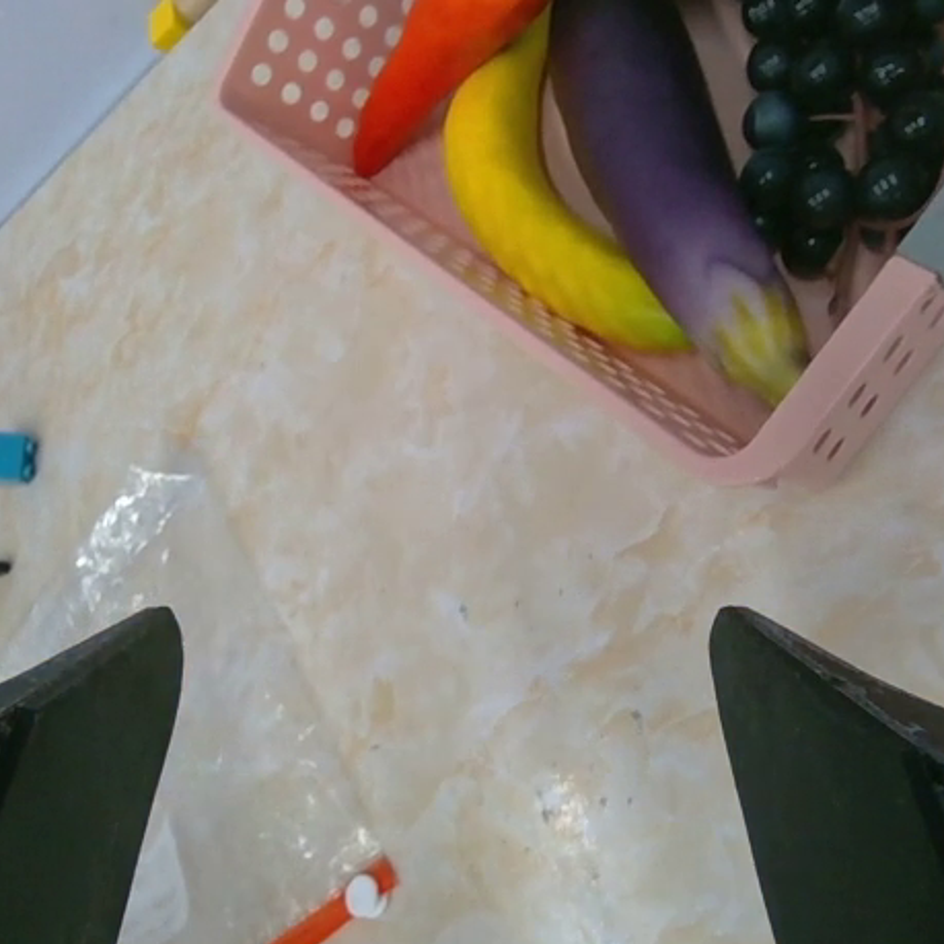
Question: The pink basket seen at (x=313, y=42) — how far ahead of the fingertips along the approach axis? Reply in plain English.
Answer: Looking down the gripper's axis, the fingertips are behind the pink basket by 30.6 cm.

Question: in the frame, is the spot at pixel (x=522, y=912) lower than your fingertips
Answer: Yes.

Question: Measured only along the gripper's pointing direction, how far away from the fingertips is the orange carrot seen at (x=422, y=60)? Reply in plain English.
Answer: The approach depth from the fingertips to the orange carrot seen at (x=422, y=60) is about 26.8 cm.

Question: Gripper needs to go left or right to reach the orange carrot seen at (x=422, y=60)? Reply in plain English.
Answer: The side of the gripper that the orange carrot seen at (x=422, y=60) is on is the left.

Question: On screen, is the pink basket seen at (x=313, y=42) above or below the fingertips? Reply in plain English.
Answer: The pink basket seen at (x=313, y=42) appears above the fingertips in the photo.

